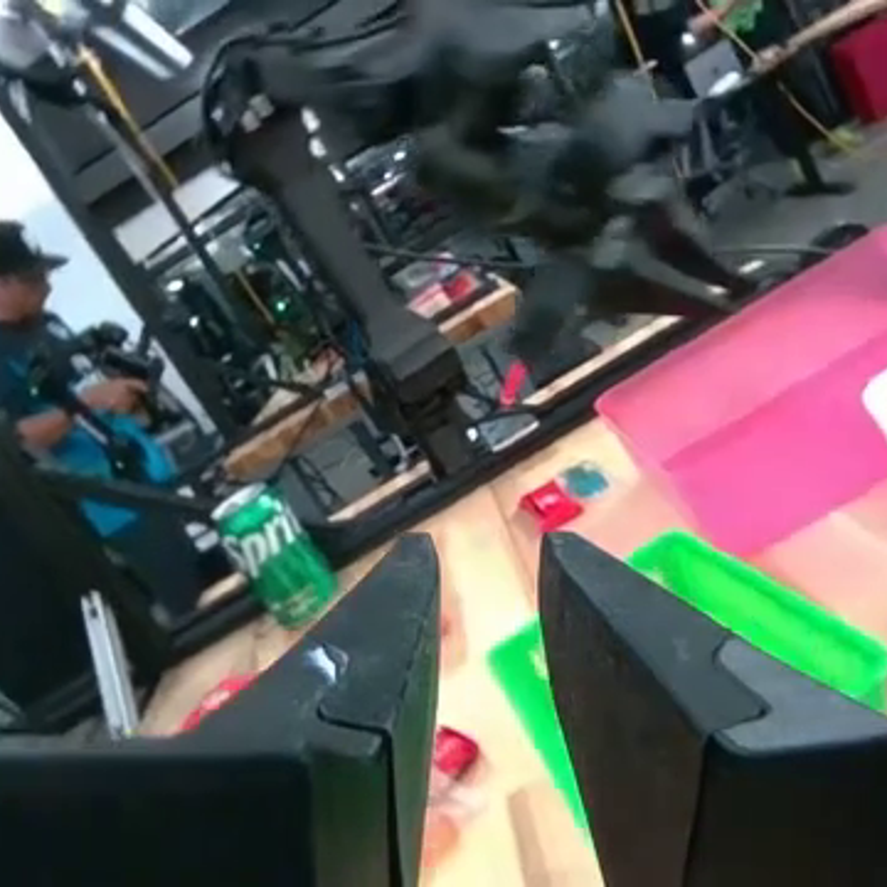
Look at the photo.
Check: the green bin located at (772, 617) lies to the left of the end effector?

No.

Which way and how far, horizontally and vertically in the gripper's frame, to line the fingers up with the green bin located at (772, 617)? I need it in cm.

12.4 centimetres right / 12.1 centimetres down.

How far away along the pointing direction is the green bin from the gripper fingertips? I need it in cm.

17.7 centimetres.

